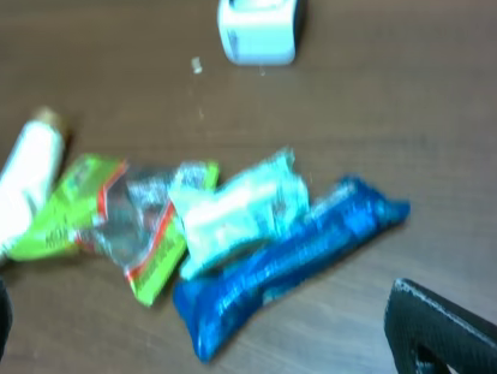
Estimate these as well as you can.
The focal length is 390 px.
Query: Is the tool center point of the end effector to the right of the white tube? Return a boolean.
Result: true
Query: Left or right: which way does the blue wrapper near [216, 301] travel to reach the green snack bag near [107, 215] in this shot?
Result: left
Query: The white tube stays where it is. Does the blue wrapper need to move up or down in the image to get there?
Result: up
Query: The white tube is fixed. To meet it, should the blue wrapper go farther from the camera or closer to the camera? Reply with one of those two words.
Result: farther
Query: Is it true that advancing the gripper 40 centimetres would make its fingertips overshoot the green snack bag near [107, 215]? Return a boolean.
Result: true
